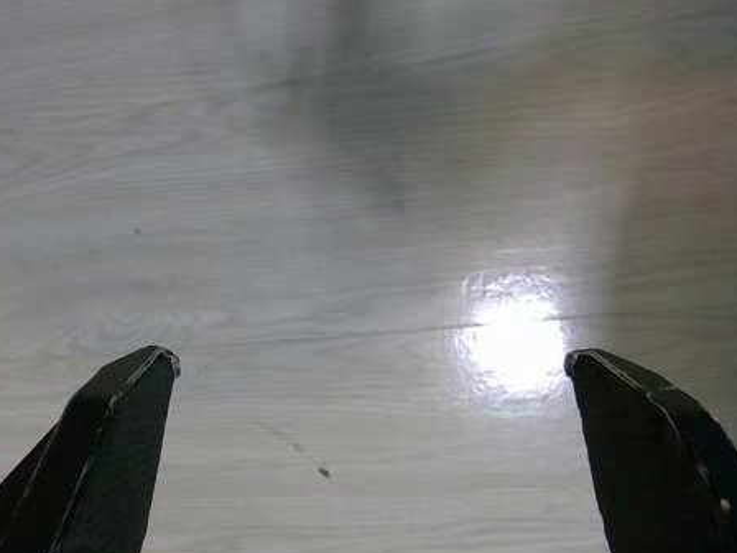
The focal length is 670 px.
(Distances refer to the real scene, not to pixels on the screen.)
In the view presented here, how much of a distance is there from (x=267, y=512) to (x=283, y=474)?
35 millimetres

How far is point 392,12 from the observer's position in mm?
416

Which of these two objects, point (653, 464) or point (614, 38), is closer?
point (653, 464)

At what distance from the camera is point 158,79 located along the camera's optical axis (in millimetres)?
447

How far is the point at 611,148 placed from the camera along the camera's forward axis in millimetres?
409

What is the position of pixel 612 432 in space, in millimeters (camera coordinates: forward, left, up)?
(97, -35, -22)

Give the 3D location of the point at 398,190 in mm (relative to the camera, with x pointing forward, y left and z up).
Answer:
(434, -19, 55)

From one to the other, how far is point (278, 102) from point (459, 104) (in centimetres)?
11.6

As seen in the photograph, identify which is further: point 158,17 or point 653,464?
point 158,17

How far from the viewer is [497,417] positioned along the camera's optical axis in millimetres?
449

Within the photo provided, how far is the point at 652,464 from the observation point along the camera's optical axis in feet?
0.280

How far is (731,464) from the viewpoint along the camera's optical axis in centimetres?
7.7

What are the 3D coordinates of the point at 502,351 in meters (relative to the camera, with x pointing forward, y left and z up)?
(0.438, -0.086, -0.048)

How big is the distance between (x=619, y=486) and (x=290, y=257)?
1.213 ft

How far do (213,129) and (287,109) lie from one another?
0.173 ft

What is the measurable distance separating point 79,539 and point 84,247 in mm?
442

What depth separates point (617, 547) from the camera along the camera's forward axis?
0.095 metres

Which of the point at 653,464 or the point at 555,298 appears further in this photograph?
the point at 555,298

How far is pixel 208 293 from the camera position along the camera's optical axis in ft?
1.519

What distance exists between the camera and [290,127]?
1.435ft
